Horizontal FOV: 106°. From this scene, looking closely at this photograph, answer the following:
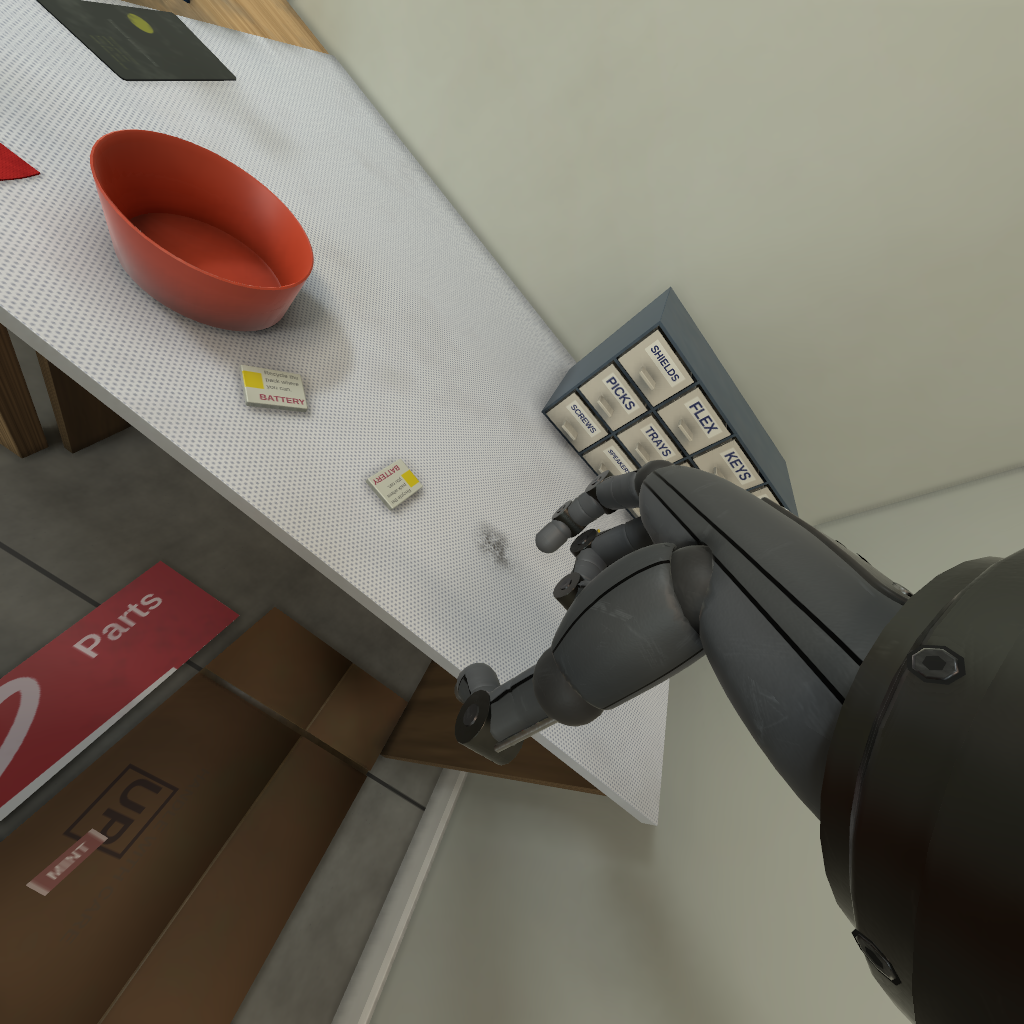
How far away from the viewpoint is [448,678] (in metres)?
0.99

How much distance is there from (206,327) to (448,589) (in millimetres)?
299

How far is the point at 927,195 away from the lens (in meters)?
0.47

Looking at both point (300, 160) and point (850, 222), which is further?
point (850, 222)

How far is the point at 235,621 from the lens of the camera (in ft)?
2.86

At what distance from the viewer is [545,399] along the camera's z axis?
62.0cm

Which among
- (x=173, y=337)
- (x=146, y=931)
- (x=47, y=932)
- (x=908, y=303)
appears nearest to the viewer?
(x=173, y=337)

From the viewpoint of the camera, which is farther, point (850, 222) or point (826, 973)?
point (850, 222)

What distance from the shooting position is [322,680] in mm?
928

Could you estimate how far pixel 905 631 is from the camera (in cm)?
4.3

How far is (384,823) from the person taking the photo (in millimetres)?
916

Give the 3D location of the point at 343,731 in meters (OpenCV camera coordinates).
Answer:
(-0.404, 0.526, 0.918)

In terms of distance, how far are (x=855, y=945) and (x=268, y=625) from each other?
3.509 ft

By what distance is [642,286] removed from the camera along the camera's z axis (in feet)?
2.07

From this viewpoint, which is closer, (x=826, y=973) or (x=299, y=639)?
(x=826, y=973)

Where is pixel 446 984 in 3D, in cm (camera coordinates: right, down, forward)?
(-11.2, 81.1, 65.8)

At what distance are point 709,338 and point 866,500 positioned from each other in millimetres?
437

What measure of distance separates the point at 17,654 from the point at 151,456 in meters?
0.43

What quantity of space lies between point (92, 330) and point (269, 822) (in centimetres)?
93.6

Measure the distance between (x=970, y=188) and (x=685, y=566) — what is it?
2.435 feet

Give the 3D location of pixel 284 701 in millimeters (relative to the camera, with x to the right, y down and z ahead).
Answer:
(-513, 428, 865)

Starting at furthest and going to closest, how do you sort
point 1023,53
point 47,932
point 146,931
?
point 146,931
point 47,932
point 1023,53

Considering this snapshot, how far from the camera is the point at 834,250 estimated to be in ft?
1.72
